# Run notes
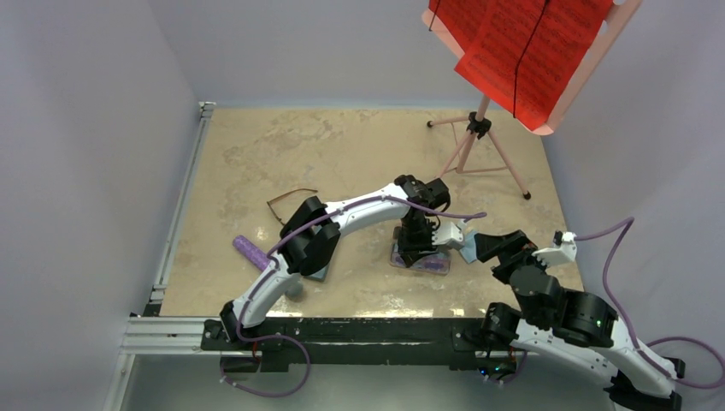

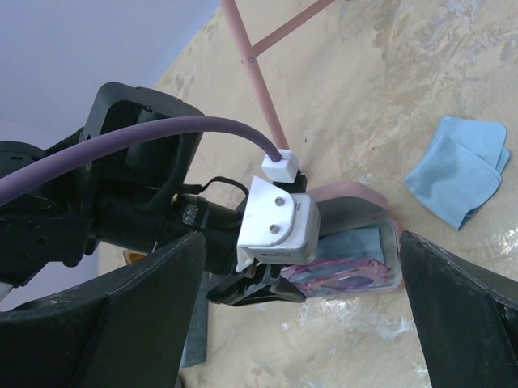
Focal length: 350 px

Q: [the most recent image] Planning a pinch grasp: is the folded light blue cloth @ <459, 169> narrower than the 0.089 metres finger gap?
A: yes
